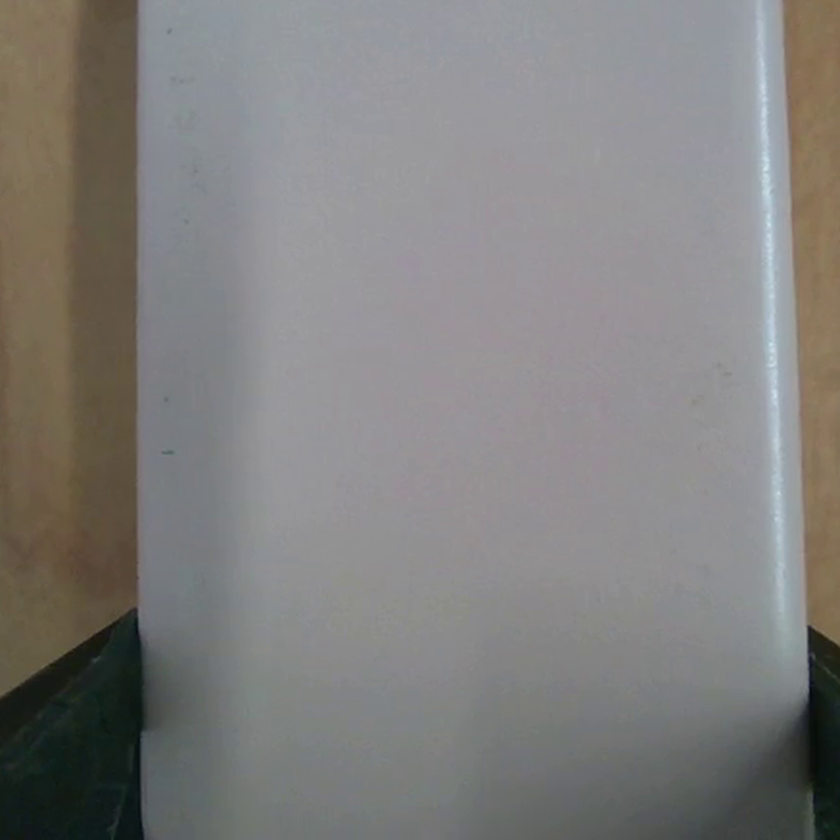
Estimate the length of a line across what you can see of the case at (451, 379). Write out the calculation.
Physical size ~ 6.9 cm
Edge pixels: (139, 379), (796, 379)
Size in pixels = 796 - 139 = 657 px
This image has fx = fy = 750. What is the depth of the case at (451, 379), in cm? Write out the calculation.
Distance from the camera = focal length * physical size / size in pixels = 750 * 6.9 / 657 = 7.9 cm
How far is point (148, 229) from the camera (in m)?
0.080
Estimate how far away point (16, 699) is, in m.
0.070
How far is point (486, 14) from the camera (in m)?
0.079
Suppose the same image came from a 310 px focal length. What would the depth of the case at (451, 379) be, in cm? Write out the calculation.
Distance from the camera = focal length * physical size / size in pixels = 310 * 6.9 / 657 = 3.3 cm
